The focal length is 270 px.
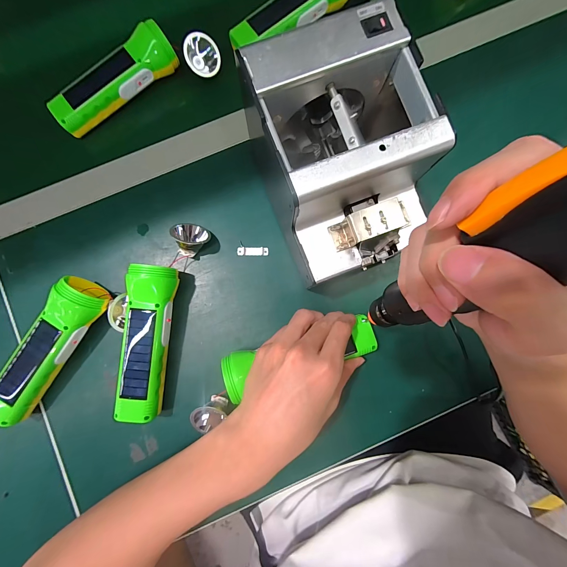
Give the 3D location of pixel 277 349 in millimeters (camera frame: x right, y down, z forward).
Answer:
(-6, 60, 248)

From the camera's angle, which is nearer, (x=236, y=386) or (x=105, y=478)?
(x=236, y=386)

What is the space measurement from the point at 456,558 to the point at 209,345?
0.32 meters

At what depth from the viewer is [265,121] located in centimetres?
19.7

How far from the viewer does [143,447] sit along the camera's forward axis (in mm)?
308

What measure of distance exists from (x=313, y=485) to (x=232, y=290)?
0.30 meters

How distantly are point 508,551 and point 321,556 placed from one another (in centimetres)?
17.9

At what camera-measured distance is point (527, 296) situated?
0.327ft

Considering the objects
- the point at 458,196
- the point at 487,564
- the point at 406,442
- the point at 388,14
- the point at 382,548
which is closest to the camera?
the point at 458,196

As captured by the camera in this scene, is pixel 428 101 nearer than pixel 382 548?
Yes

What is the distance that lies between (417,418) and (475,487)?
163 millimetres

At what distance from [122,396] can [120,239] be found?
18.0 centimetres

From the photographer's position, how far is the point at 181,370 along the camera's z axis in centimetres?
31.8

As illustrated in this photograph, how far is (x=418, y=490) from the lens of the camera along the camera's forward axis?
32.2 cm

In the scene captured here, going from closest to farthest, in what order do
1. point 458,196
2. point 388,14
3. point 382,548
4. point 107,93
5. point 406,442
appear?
point 458,196 → point 388,14 → point 382,548 → point 107,93 → point 406,442

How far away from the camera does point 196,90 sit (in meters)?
0.40

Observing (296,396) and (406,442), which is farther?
(406,442)

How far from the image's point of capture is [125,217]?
332 mm

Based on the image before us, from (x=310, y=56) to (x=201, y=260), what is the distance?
0.739ft

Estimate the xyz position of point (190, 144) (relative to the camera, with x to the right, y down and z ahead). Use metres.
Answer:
(-0.149, -0.224, 0.441)

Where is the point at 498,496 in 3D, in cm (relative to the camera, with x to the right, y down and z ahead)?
(28.9, 28.6, 36.7)

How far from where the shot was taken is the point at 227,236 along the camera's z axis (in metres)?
0.33

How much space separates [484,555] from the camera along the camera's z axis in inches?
10.02
